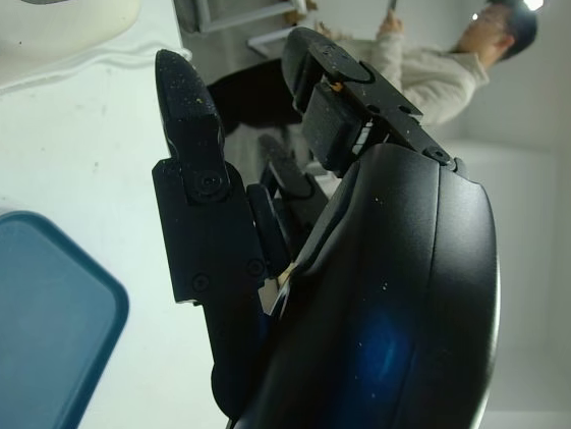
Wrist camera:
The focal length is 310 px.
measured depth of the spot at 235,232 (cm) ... 7.2
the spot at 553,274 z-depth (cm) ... 283.7
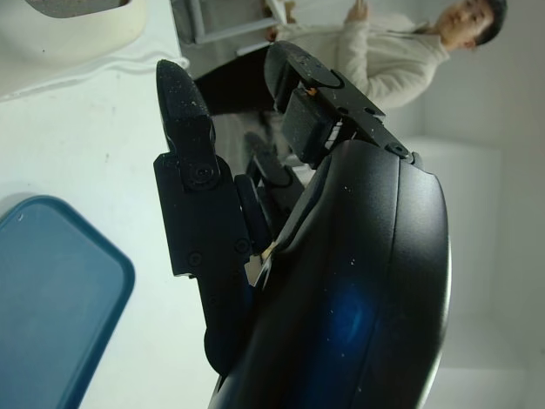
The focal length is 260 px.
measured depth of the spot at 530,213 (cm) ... 252.6
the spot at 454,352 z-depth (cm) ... 289.6
